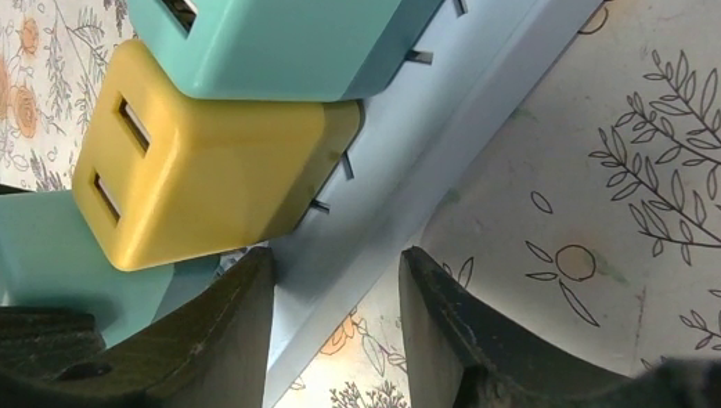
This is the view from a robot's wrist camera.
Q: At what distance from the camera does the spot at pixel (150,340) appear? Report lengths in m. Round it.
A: 0.09 metres
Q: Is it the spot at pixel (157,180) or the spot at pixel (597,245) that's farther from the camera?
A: The spot at pixel (597,245)
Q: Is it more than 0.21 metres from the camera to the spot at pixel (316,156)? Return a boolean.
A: False
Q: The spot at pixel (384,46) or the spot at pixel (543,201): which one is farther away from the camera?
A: The spot at pixel (543,201)
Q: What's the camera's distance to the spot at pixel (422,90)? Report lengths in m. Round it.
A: 0.11 metres
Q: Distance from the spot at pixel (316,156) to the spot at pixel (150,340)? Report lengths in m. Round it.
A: 0.05 metres
